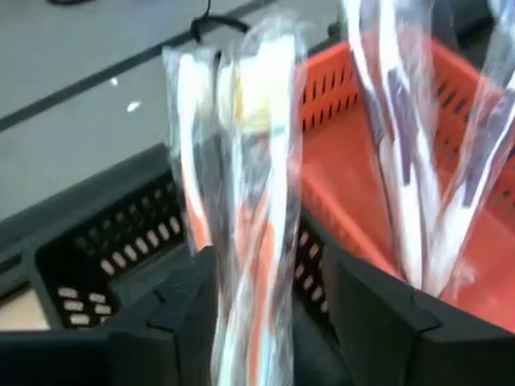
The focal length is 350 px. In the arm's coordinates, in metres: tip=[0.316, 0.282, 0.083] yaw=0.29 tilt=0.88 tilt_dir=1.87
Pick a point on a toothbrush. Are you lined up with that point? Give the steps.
Toothbrush: at (477, 171)
Where the gripper would land if lowered straight down: (265, 279)
Offset right in the image: about 0.100 m
Offset up in the image: about 0.051 m
Image right, in the arm's axes = (cos(yaw), sin(yaw)) = (cos(0.29), sin(0.29)) = (0.958, 0.286)
Image up, in the arm's axes = (-sin(yaw), cos(yaw)) = (-0.286, 0.958)
Move = offset right * image right + offset up * image up = 0.100 * (0.958, 0.286) + 0.051 * (-0.286, 0.958) = (0.081, 0.077) m
New position = tip + move = (0.316, 0.282) + (0.081, 0.077) = (0.397, 0.359) m
Length of the move = sqrt(0.081^2 + 0.077^2) = 0.112 m
Lined up (within 0.02 m)? 0.112 >= 0.02, so no
